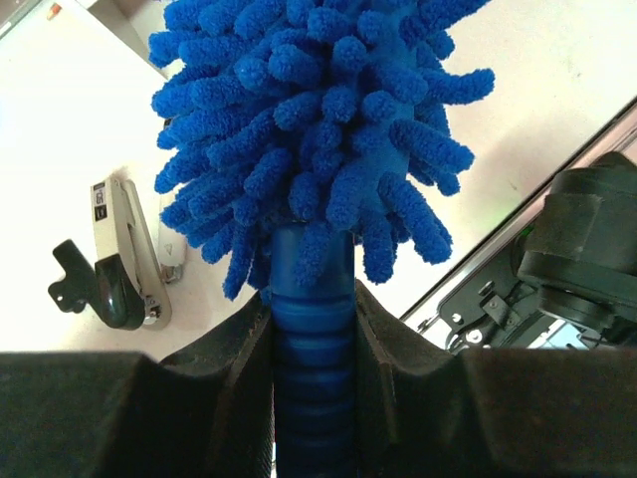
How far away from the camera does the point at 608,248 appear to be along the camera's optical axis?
195 millimetres

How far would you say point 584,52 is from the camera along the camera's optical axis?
0.336m

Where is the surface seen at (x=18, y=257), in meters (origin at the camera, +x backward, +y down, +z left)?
(-0.421, 0.020, 0.327)

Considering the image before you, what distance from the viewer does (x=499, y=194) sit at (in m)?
0.340

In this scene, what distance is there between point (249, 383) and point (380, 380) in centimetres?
2.4

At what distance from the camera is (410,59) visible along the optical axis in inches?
4.22

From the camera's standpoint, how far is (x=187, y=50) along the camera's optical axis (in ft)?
0.352

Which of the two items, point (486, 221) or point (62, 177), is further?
point (62, 177)

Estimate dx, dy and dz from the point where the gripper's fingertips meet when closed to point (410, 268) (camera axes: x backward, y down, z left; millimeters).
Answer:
(-199, 9, -83)

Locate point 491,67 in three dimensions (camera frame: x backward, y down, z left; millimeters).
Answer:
(-349, -154, -155)

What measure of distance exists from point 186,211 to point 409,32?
7.8 cm

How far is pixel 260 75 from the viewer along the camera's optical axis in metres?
0.098

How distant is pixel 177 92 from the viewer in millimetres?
106

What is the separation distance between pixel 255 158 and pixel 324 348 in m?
0.055

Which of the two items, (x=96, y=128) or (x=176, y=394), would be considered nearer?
(x=176, y=394)

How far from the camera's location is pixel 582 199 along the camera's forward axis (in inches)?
8.13

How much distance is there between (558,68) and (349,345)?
35.2cm

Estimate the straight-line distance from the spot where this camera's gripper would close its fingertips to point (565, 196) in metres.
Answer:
0.160

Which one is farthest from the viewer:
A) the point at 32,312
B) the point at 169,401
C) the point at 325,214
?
the point at 32,312

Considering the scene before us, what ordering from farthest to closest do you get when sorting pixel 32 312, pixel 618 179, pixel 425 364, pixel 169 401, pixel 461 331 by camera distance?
pixel 32 312, pixel 461 331, pixel 618 179, pixel 425 364, pixel 169 401

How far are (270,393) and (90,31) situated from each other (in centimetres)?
48.7

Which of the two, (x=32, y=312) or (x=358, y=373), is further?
(x=32, y=312)

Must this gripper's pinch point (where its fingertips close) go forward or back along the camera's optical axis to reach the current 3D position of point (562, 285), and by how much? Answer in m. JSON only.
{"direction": "forward", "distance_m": 0.056}

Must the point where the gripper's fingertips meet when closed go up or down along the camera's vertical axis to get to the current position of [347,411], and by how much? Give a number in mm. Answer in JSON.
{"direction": "down", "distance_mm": 31}

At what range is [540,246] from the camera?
220 millimetres

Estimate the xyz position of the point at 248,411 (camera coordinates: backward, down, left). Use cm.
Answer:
(-7.0, 3.1, 1.3)

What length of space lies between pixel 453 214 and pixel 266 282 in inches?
10.19
